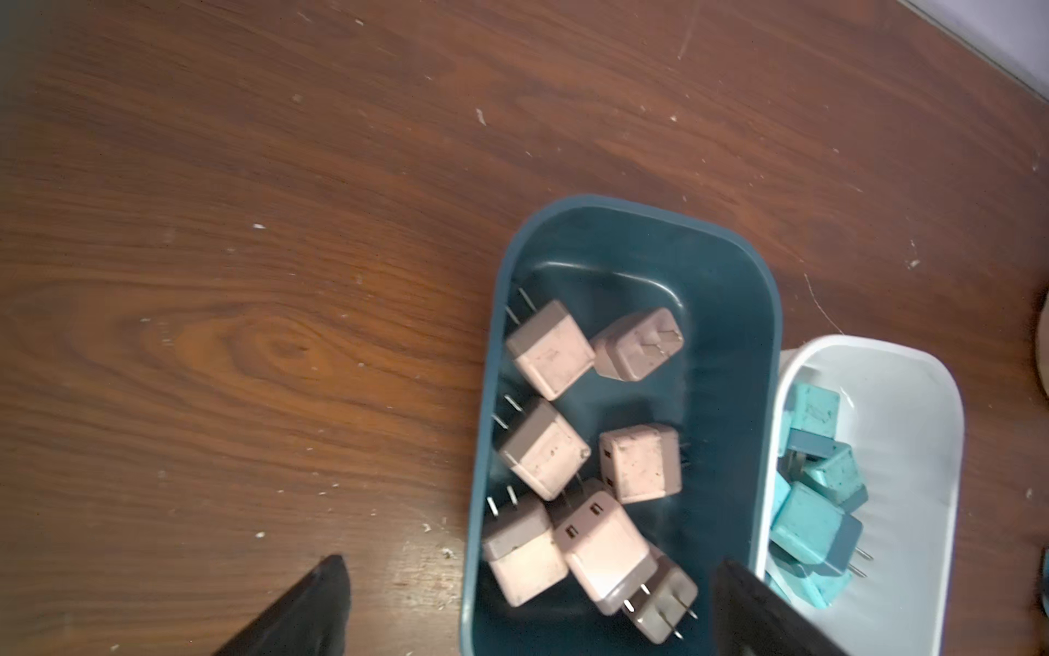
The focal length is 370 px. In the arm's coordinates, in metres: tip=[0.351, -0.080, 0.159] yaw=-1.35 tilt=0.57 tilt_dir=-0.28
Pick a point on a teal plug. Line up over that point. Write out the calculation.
Teal plug: pixel (832, 476)
Spot straight below the gripper: (477, 462)
Gap right in the image ≈ 0.259 m
Gap up in the image ≈ -0.039 m
Image right, in the arm's axes = (cos(yaw), sin(yaw)) = (cos(-1.35), sin(-1.35)) = (0.219, -0.976)
Image up, in the arm's axes = (-sin(yaw), cos(yaw)) = (0.976, 0.219)
Move = gap right × image right + gap up × image up = 0.259 × (0.219, -0.976) + (-0.039) × (0.976, 0.219) = (0.019, -0.261) m
Goal = tip + move = (0.351, -0.080) + (0.019, -0.261) = (0.370, -0.341) m
Length of the move = √(0.019² + (-0.261)²) = 0.262 m
Already lined up (within 0.02 m)? 0.262 ≥ 0.02, so no
